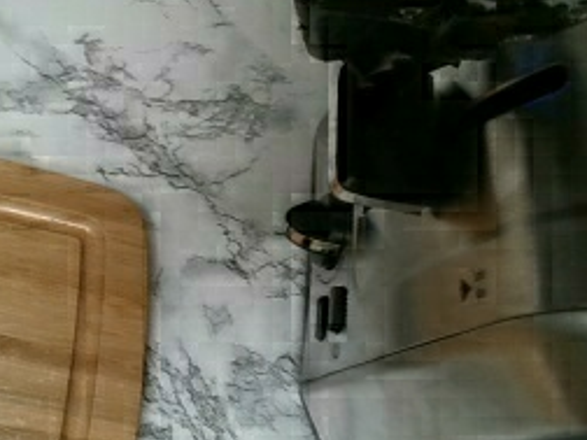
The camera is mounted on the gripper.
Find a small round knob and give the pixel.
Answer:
(317, 224)
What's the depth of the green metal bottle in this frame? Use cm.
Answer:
Green metal bottle not visible
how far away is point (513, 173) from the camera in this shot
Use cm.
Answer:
Approximately 16.7 cm
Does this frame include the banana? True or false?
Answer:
False
